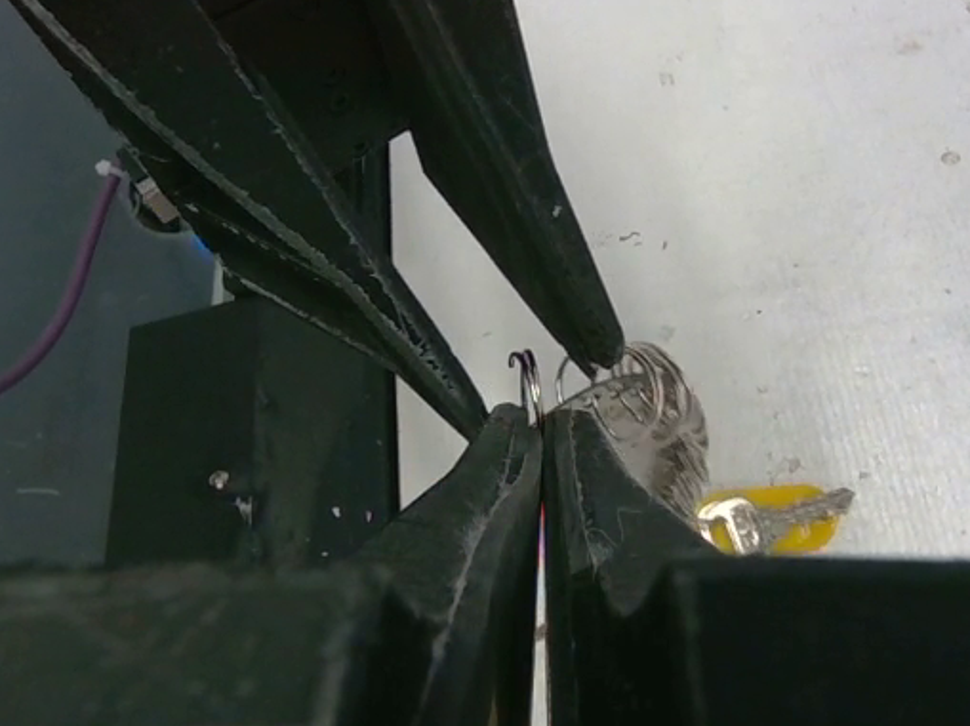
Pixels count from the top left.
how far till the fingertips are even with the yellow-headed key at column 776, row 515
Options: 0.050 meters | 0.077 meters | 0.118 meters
0.050 meters
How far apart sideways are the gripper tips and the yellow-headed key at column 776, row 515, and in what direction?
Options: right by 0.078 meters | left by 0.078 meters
right by 0.078 meters
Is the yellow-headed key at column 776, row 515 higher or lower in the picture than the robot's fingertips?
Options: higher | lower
lower
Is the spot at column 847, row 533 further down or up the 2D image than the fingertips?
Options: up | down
down
